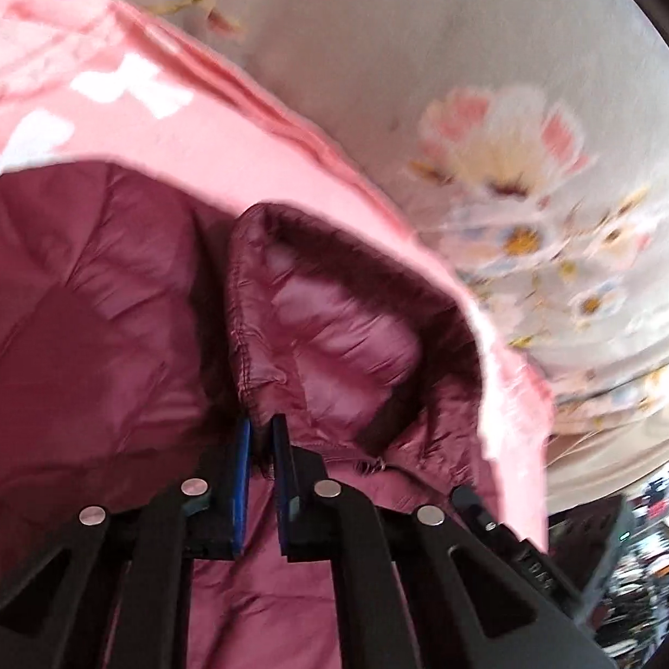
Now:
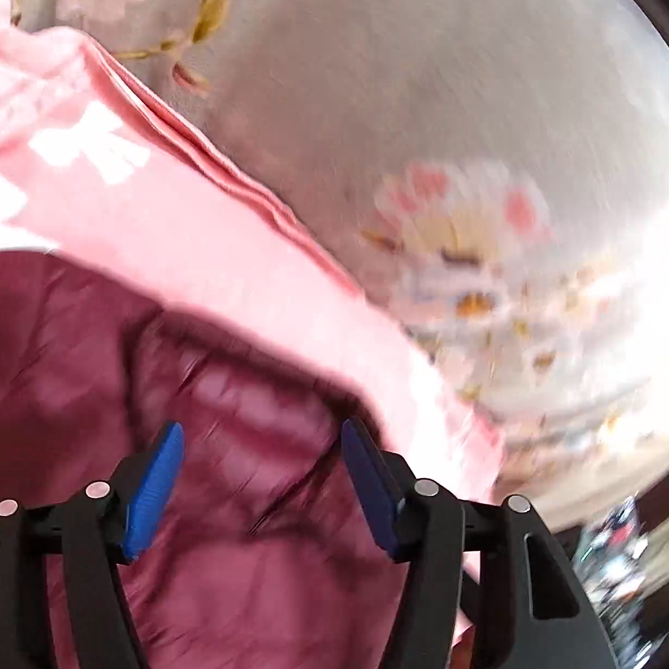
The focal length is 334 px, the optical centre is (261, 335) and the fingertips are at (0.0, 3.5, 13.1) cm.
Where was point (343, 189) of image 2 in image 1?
[388, 121]
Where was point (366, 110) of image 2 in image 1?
[401, 40]
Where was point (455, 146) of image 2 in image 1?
[491, 71]
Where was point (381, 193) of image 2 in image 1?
[425, 122]
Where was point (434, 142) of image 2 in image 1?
[470, 69]
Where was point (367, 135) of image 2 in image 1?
[405, 64]
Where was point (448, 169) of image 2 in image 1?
[487, 94]
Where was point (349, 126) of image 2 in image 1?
[387, 56]
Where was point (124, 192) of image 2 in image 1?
[172, 125]
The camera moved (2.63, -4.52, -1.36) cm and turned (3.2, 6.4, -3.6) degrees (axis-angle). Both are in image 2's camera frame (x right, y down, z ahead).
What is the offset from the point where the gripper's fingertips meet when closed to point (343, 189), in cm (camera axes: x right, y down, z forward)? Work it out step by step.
In image 1: (388, 121)
Lens distortion: too large to triangulate
Depth by eye ≈ 30.0 cm
Right of the camera ≈ 8.2 cm
Down from the camera ≈ -14.4 cm
From the fingertips = (right, down, depth) - fingertips = (8.2, -14.4, 30.0) - (0.0, 3.5, 13.1) = (8.2, -17.9, 16.9) cm
Is that point where the fingertips would close? no
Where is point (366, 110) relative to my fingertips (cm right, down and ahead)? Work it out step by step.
In image 1: (401, 40)
Lens distortion: too large to triangulate
Depth by eye ≈ 21.7 cm
Right of the camera ≈ 8.6 cm
Down from the camera ≈ -18.3 cm
From the fingertips = (right, down, depth) - fingertips = (8.6, -18.3, 21.7) - (0.0, 3.5, 13.1) = (8.6, -21.8, 8.6) cm
Is that point where the fingertips would close? no
